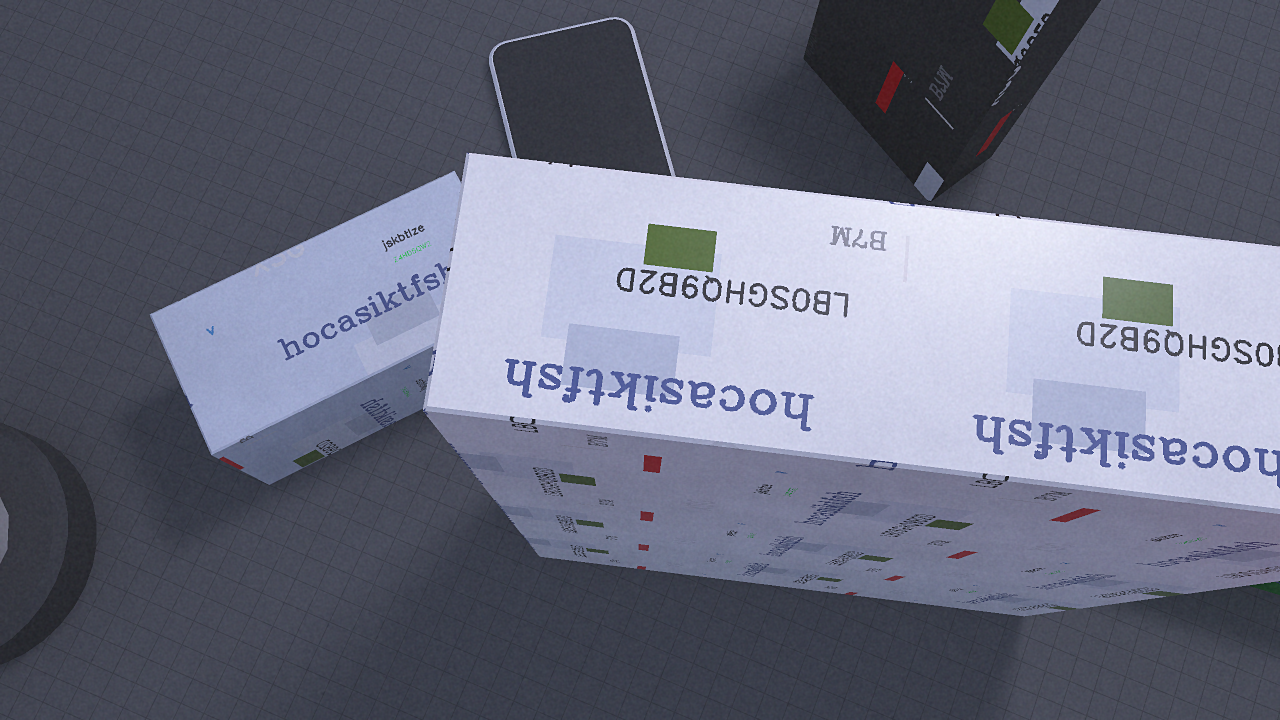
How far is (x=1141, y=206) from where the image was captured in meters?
0.556

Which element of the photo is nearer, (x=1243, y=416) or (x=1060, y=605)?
(x=1243, y=416)

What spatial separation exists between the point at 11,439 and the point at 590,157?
0.271m

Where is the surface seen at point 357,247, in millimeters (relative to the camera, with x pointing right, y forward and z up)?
(-110, 468, 44)

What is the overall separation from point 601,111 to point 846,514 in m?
0.316

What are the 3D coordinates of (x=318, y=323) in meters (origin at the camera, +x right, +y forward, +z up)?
(-0.123, 0.460, 0.014)

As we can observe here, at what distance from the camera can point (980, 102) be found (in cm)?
46.4

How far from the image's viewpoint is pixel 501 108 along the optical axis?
558 mm

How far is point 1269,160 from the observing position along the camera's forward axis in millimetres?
562

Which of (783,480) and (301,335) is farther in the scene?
(301,335)

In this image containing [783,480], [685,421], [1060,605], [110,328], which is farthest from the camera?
[110,328]

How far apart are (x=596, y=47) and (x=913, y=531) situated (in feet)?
1.102

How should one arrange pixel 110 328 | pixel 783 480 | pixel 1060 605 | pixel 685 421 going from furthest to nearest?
pixel 110 328 → pixel 1060 605 → pixel 783 480 → pixel 685 421

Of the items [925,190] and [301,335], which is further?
[925,190]

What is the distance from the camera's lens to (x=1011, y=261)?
23.2 centimetres

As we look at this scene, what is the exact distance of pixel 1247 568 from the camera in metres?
0.293

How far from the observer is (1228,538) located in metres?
0.254

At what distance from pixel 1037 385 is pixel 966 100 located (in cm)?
27.3

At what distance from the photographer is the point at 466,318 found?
0.750ft

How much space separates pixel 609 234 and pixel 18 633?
0.365 metres

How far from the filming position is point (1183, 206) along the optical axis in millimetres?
556

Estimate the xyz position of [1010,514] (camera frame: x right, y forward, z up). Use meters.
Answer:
(0.079, 0.258, -0.033)

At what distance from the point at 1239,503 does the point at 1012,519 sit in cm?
5.3
